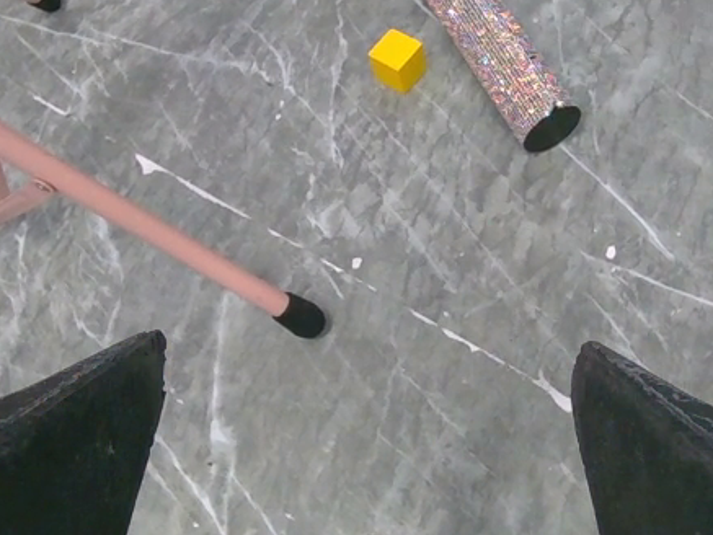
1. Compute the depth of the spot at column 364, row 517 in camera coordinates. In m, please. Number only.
0.352
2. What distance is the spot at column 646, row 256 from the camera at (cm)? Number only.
37.5
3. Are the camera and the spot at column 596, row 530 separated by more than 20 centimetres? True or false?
True.
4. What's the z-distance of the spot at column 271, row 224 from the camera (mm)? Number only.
432
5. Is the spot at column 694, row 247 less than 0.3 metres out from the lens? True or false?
False.
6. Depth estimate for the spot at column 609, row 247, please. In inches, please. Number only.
15.0
